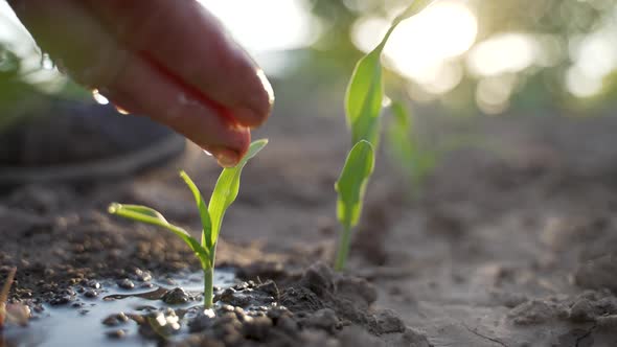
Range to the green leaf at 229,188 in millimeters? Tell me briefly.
Close to 208 mm.

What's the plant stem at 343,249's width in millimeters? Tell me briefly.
3 mm

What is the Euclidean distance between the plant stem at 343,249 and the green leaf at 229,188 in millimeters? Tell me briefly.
About 58 mm.

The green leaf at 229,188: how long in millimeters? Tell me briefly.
31 mm, roughly.

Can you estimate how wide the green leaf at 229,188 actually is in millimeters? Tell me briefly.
Approximately 6 mm.

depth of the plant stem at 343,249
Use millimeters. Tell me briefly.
249 mm or so.

